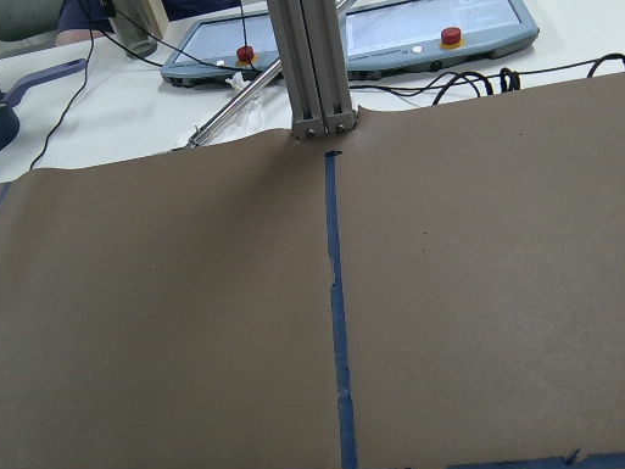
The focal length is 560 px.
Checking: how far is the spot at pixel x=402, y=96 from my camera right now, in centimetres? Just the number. 82.5
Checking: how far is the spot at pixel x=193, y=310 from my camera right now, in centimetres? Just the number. 46.9
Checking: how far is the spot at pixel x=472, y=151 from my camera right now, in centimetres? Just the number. 55.0
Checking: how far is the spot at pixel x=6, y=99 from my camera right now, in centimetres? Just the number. 97.6
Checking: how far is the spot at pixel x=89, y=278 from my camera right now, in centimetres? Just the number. 52.3
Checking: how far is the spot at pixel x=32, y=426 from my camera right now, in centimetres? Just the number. 41.3
